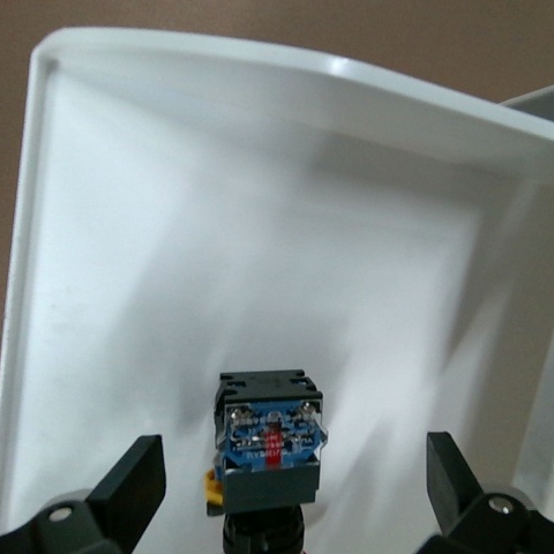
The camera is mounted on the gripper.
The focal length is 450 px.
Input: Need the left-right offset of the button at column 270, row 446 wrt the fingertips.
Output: 0.7 centimetres left
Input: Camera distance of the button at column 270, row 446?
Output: 14.5 centimetres
